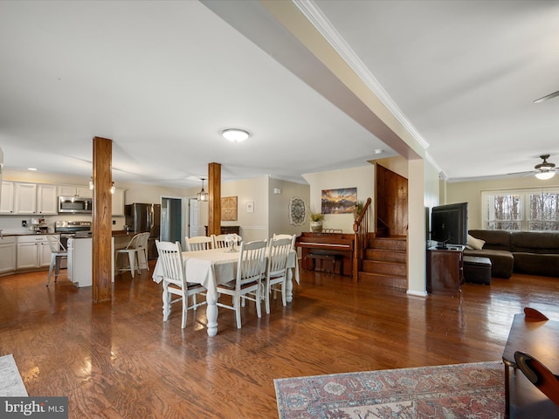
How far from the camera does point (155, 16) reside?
4.93ft

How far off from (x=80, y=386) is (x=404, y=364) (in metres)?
2.45

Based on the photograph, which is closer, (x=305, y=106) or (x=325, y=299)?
(x=305, y=106)

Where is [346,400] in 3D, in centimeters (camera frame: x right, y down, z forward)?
(44, 125, 164)

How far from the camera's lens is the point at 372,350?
227 cm

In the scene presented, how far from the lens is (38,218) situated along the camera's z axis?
238 inches

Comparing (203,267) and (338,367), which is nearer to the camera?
(338,367)

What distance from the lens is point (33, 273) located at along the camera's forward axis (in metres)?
5.46

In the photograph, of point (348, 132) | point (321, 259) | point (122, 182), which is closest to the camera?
point (348, 132)

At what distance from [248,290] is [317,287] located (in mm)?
1868

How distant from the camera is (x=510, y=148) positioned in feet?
14.3

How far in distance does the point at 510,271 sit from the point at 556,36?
16.5 ft

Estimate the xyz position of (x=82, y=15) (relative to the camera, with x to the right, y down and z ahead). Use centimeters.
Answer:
(-118, -117, 150)

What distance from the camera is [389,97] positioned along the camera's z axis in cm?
251

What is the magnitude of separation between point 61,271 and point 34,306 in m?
3.04

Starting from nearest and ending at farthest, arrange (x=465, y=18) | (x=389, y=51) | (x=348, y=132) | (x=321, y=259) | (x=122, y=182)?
1. (x=465, y=18)
2. (x=389, y=51)
3. (x=348, y=132)
4. (x=321, y=259)
5. (x=122, y=182)

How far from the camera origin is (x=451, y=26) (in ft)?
5.25

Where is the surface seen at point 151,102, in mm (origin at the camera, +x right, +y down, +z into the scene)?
(-1350, -1129, 2641)

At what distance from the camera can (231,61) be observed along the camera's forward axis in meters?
1.95

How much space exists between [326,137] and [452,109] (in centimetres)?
157

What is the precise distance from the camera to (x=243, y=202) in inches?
298

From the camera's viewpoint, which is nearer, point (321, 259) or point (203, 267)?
point (203, 267)

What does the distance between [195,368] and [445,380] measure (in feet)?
6.24
